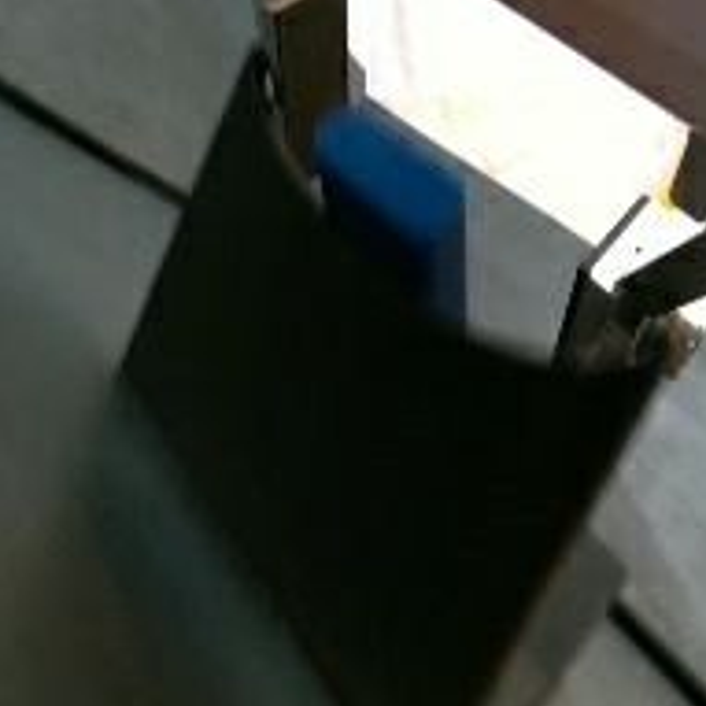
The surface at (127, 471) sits 12.7 centimeters from the camera.
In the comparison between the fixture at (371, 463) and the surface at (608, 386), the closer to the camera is the surface at (608, 386).
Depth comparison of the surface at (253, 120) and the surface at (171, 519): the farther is the surface at (253, 120).
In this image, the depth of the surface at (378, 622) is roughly 11.0 centimeters.
